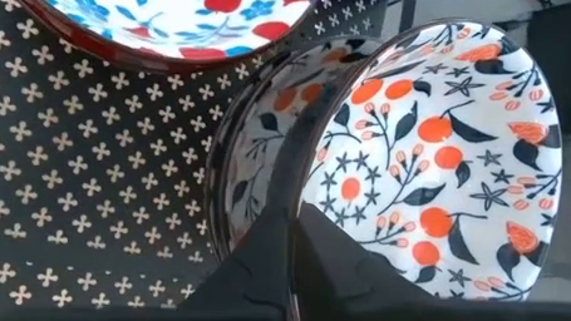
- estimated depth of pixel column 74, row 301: 16.3 cm
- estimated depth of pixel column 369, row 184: 17.3 cm
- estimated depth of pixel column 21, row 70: 14.9 cm
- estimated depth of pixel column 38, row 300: 15.5 cm
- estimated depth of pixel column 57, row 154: 15.7 cm
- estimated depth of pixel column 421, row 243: 17.6 cm
